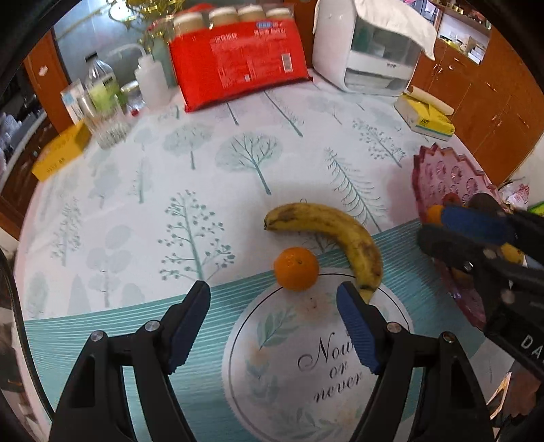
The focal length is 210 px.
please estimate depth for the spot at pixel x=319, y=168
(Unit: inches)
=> 10.6 in.
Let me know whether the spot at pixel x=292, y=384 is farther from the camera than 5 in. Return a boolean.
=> True
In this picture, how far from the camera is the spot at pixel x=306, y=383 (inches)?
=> 6.1 in.
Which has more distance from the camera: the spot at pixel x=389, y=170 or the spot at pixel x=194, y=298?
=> The spot at pixel x=389, y=170.
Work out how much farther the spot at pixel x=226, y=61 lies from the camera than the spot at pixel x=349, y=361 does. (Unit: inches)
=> 4.4 in.
